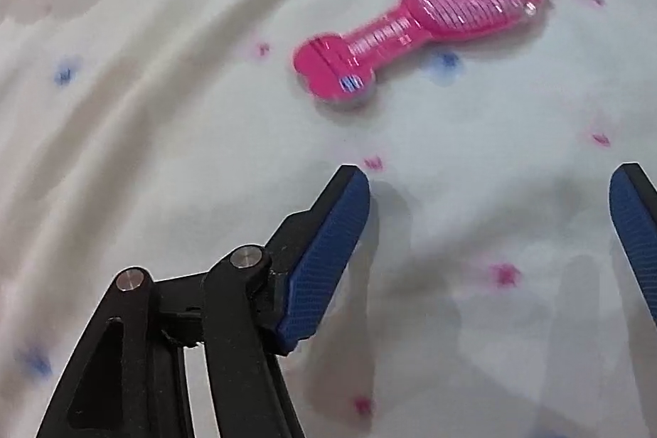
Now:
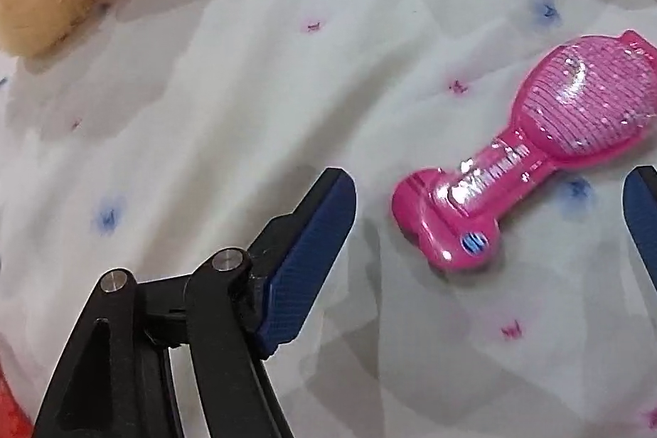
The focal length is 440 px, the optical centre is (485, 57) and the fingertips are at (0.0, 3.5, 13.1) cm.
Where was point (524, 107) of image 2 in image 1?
out of view
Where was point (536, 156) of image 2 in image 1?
[415, 27]
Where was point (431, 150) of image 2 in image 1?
[334, 22]
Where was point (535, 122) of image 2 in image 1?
[419, 4]
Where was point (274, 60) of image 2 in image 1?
out of view
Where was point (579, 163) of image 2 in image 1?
[451, 37]
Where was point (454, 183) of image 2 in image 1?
[345, 44]
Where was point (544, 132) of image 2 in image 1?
[425, 11]
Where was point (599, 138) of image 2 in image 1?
[470, 18]
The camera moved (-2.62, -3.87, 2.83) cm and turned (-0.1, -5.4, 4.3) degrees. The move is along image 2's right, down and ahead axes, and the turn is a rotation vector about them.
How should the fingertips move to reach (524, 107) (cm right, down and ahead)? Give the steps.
In image 1: out of view, so can't triangulate
Depth: about 13.5 cm
Right of the camera = (x - centre x) * depth / focal length = (524 - 485) * 13.5 / 440 = 1.2 cm
Down from the camera = (y - centre y) * depth / focal length = (107 - 57) * 13.5 / 440 = 1.5 cm
From the fingertips = (right, down, depth) - fingertips = (1.2, 1.5, 13.5) - (0.0, 3.5, 13.1) = (1.2, -2.0, 0.4) cm
Between the fingers? maybe
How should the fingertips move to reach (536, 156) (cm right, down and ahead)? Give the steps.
In image 1: (415, 27)
Lens distortion: small
With the camera's turn undone = (415, 27) rotated by (0.1, 5.4, -4.3) degrees = (455, 30)
Shift in y = 30 - 156 = -126 px
Pixels from centre = 30 - 57 = -27 px
Depth = (focal length * move down - pixels from centre * move ahead) / shift = (440 * (-3.87) - (-27) * 2.83) / (-126) = (-1702.8 - (-76.41)) / (-126) = -1626.39 / (-126) = 12.9 cm
Right of the camera = (x - centre x) * depth / focal length = (536 - 485) * 12.9 / 440 = 1.5 cm
Down from the camera = (y - centre y) * depth / focal length = (156 - 57) * 12.9 / 440 = 2.9 cm
From the fingertips = (right, down, depth) - fingertips = (1.5, 2.9, 12.9) - (0.0, 3.5, 13.1) = (1.5, -0.6, -0.2) cm
Between the fingers? yes
